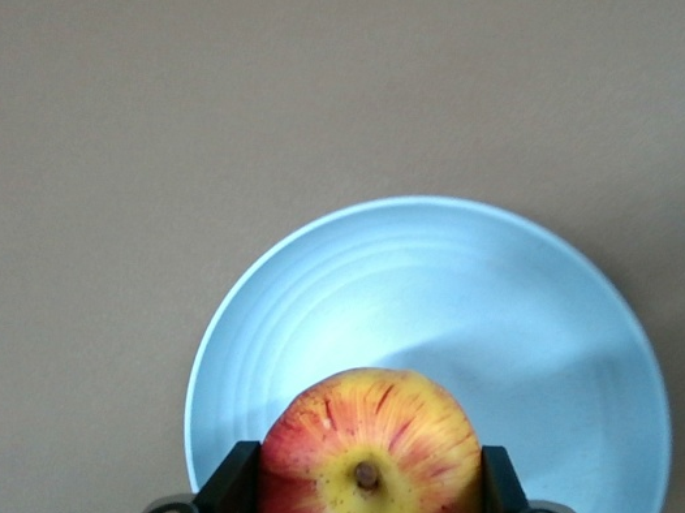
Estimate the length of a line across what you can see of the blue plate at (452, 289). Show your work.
Real size: about 18.4 cm
Edge pixels: (207, 330), (663, 385)
Size in the image = sqrt((663 - 207)^2 + (385 - 330)^2) = 459 px
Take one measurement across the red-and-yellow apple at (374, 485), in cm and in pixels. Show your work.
Real size: about 6.0 cm
Edge pixels: (259, 485), (478, 485)
Size in the image = 478 - 259 = 219 px
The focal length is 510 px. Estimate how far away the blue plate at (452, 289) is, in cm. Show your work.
Distance = focal length * real size / size in the image = 510 * 18.4 / 459 = 20.4 cm
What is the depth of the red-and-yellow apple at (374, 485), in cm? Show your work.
Distance = focal length * real size / size in the image = 510 * 6.0 / 219 = 14.0 cm
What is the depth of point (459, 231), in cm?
21.1
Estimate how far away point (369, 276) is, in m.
0.223
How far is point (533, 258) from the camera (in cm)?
20.8
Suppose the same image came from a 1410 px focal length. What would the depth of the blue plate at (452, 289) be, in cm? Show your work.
Distance = focal length * real size / size in the image = 1410 * 18.4 / 459 = 56.5 cm
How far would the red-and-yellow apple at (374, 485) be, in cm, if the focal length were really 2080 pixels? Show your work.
Distance = focal length * real size / size in the image = 2080 * 6.0 / 219 = 57.0 cm
